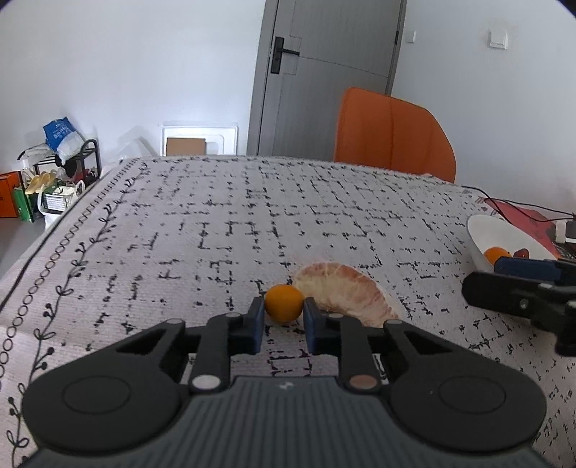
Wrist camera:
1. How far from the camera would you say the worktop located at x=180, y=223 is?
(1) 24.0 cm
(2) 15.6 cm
(1)
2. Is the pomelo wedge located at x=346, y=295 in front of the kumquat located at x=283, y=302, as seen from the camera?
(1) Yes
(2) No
(2)
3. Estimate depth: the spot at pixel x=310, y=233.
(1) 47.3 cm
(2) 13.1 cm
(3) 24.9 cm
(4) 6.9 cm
(3)
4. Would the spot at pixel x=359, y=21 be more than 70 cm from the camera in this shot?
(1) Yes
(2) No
(1)
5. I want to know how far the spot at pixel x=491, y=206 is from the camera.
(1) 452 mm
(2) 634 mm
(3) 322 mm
(1)
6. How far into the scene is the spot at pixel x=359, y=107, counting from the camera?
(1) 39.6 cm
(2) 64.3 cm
(2)
